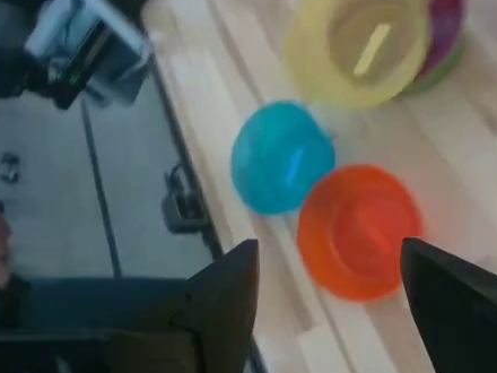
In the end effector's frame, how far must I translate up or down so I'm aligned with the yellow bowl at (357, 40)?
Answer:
Up 6.5 cm.
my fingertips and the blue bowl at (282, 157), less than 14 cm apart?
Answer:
No.
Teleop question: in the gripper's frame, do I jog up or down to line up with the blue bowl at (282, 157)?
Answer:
Down.
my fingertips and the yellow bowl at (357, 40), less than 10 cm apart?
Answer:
No.
